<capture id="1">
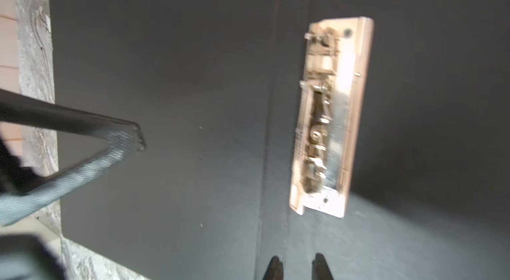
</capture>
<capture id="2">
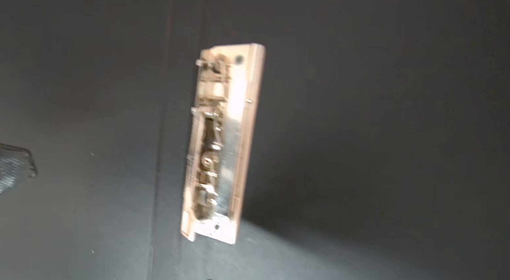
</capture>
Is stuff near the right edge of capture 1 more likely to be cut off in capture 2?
no
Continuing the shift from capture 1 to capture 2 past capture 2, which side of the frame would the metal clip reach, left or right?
left
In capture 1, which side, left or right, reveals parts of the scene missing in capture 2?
left
